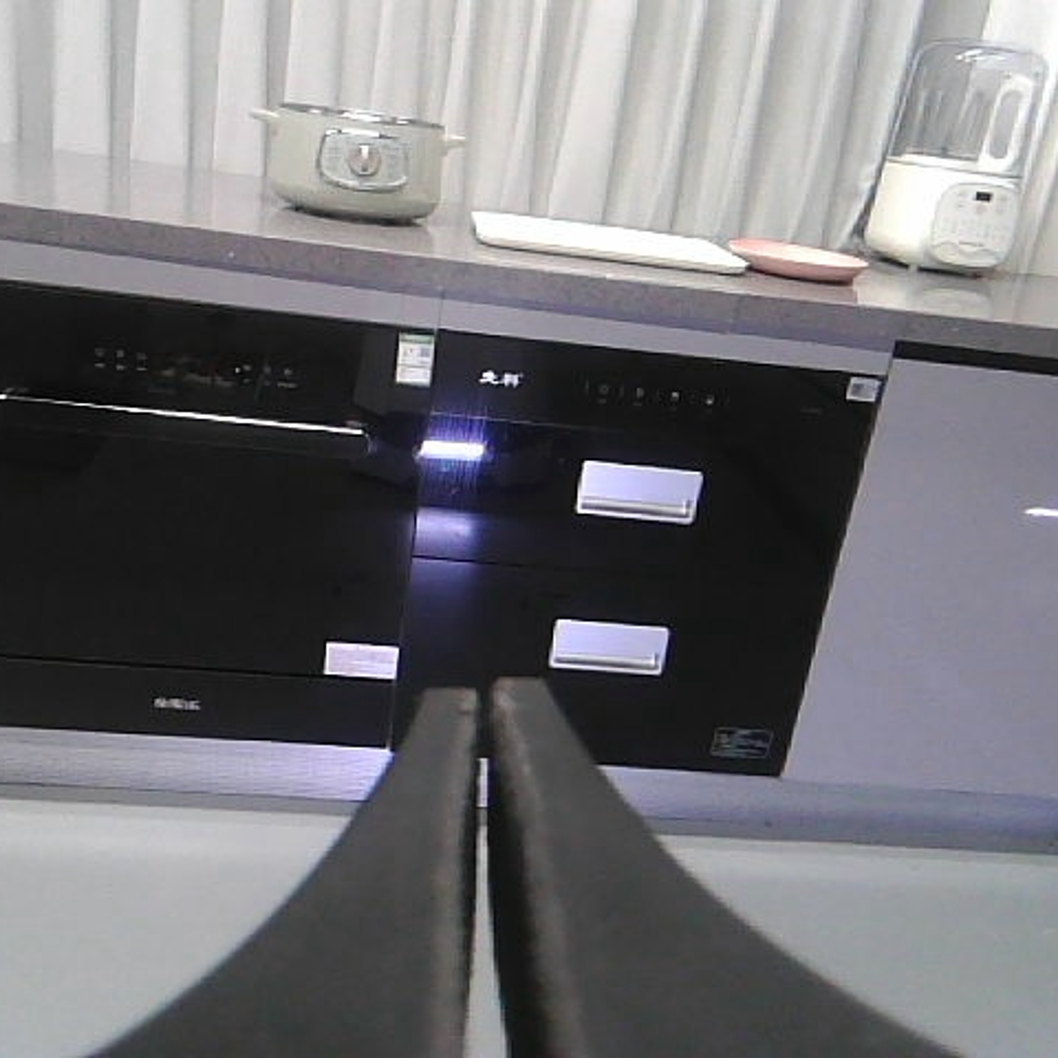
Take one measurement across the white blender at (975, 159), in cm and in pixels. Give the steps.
Physical size ≈ 21.5 cm
Edge pixels: (891, 143), (1023, 169)
Size in pixels = √((1023 - 891)² + (169 - 143)²) = 135 px
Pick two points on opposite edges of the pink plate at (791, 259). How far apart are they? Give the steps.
Physical size ≈ 17.7 cm
Edge pixels: (731, 249), (859, 272)
Size in pixels = √((859 - 731)² + (272 - 249)²) = 130 px
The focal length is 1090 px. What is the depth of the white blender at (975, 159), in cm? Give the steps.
Depth = focal length × physical size / size in pixels = 1090 × 21.5 / 135 = 173.6 cm
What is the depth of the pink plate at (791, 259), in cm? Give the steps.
Depth = focal length × physical size / size in pixels = 1090 × 17.7 / 130 = 148.4 cm
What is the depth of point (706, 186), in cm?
192.8
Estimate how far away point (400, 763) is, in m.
0.10
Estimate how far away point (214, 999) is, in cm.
6.5
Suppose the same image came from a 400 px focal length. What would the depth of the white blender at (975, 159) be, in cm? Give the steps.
Depth = focal length × physical size / size in pixels = 400 × 21.5 / 135 = 63.7 cm
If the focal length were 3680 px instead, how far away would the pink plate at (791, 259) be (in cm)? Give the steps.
Depth = focal length × physical size / size in pixels = 3680 × 17.7 / 130 = 501.0 cm
